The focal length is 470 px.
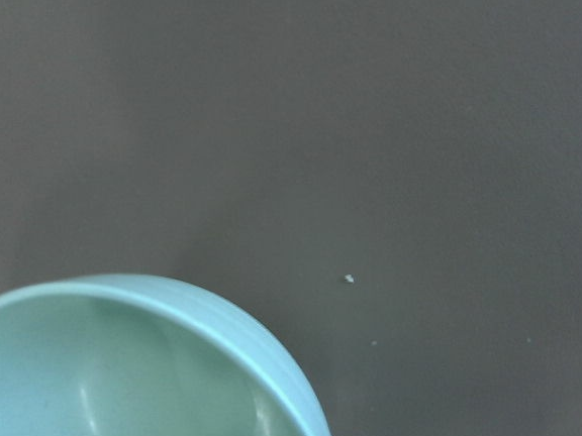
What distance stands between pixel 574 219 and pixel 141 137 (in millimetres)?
157

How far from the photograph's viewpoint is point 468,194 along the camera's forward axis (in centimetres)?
15.5

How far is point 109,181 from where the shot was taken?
193 millimetres

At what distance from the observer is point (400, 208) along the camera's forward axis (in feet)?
0.531

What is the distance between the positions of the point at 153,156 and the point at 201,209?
29 mm

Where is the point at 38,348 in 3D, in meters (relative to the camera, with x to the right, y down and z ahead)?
(-0.091, 0.047, 0.168)

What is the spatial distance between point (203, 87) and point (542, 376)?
0.157 metres

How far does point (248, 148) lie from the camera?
0.174m

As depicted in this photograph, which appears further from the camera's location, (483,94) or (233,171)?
(233,171)

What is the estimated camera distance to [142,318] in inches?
6.91

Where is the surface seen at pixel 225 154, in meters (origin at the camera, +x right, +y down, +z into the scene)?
(-0.025, -0.024, 0.177)

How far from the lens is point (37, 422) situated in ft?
0.557

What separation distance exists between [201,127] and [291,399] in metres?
0.103

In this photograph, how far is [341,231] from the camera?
0.554 feet

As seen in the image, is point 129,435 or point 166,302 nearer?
point 166,302

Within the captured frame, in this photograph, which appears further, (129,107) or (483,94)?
(129,107)

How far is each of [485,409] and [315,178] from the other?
101mm

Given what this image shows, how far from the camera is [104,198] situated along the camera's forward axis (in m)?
0.195

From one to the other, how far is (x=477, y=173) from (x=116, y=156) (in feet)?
0.451

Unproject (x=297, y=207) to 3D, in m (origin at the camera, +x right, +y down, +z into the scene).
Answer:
(0.002, -0.004, 0.172)

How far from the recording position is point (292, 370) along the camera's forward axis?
16.6 centimetres
